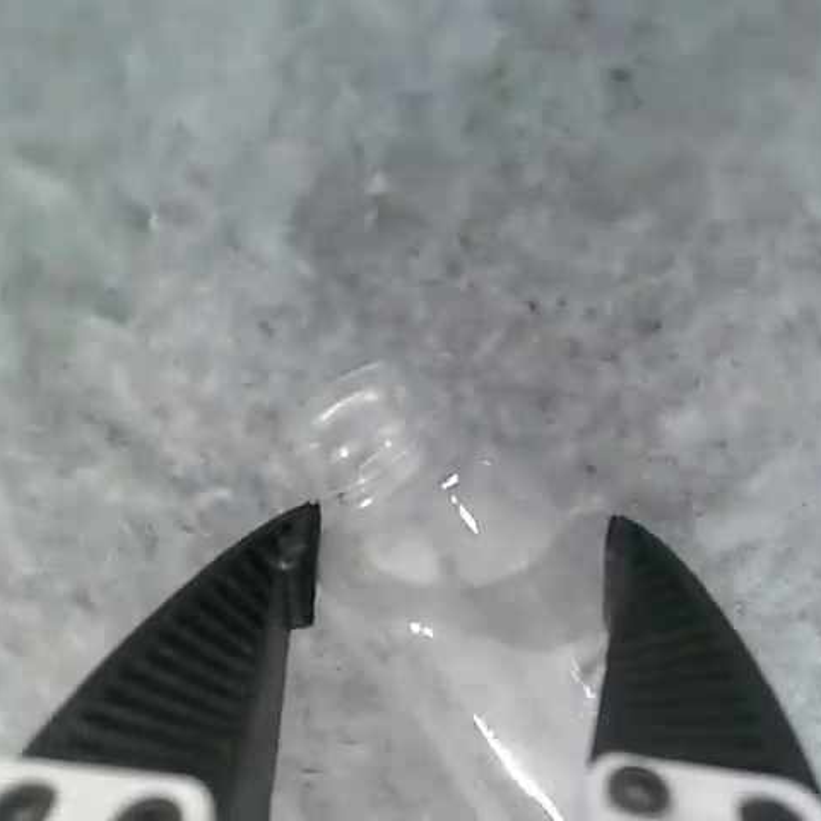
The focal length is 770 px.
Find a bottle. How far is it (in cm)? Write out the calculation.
Location: (460, 580)
Edge pixels: (371, 664), (566, 511)
Size in the image = sqrt((566 - 371)^2 + (664 - 511)^2) = 248 px
Physical size: about 5.0 cm
Depth = focal length * physical size / size in the image = 770 * 5.0 / 248 = 15.5 cm
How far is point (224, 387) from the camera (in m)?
0.134
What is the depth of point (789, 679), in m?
0.157
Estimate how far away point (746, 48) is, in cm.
11.5
